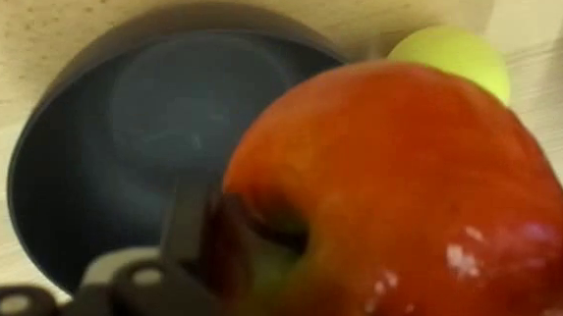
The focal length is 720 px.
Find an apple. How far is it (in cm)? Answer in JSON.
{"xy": [388, 171], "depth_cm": 13.2}
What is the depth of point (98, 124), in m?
0.34
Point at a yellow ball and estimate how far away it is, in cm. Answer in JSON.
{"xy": [445, 48], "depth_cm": 31.5}
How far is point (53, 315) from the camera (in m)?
0.11
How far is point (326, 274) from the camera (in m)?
0.13
